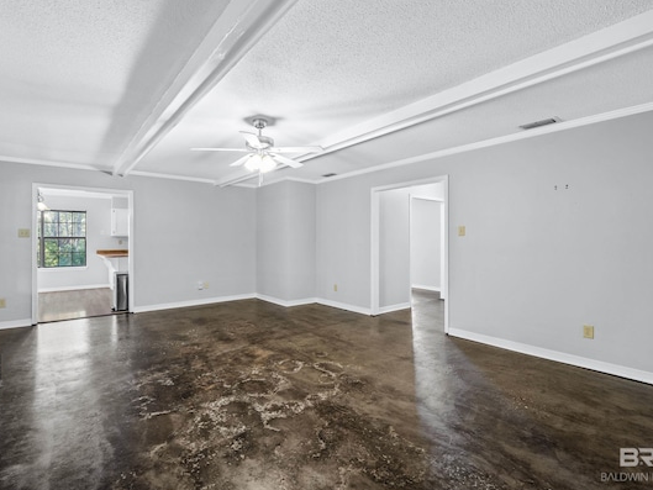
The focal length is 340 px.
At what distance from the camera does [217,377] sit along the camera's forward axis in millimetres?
3063

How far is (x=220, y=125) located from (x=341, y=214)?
10.3 feet

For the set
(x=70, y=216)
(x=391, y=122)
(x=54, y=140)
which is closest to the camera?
(x=391, y=122)

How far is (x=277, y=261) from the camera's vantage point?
6476 millimetres

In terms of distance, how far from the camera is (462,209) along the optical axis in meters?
4.40

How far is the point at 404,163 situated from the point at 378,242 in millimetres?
1345

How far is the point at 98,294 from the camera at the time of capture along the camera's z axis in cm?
755

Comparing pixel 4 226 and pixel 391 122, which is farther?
pixel 4 226

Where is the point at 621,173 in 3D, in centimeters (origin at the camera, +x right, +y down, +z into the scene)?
(270, -66, 327)

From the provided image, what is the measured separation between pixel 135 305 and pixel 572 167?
20.7ft

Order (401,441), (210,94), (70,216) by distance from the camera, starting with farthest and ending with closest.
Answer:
(70,216) → (210,94) → (401,441)

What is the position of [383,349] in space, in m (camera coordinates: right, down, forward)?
(0.64, 1.19, 3.93)

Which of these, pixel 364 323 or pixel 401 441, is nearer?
pixel 401 441

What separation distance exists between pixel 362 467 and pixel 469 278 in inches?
119

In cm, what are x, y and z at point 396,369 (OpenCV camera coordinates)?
(67, 121, 335)

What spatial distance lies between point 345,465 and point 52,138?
15.0 ft

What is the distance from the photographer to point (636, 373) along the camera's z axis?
10.5 feet

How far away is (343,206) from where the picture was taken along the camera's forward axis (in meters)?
6.08

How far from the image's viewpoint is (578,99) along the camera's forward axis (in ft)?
9.66

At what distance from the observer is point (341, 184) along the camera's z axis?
6108 millimetres

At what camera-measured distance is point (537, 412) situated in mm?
2573

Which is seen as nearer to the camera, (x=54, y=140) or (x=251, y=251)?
(x=54, y=140)

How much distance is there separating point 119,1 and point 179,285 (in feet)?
16.8
